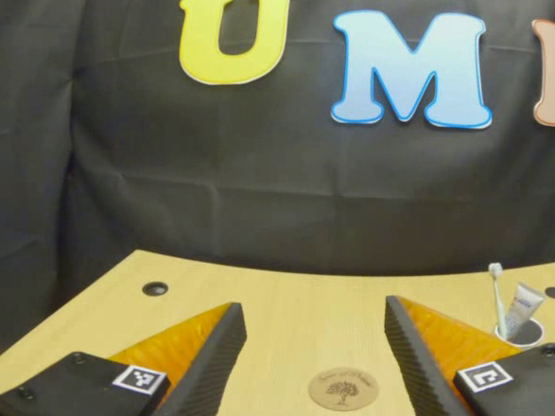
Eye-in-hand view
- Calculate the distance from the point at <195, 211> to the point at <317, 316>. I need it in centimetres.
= 47.0
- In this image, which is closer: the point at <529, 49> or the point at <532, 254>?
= point at <529, 49>
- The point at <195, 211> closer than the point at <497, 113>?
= nope
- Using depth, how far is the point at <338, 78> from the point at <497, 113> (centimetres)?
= 42.4
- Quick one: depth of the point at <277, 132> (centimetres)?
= 72.5
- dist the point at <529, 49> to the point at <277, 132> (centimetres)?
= 75.3
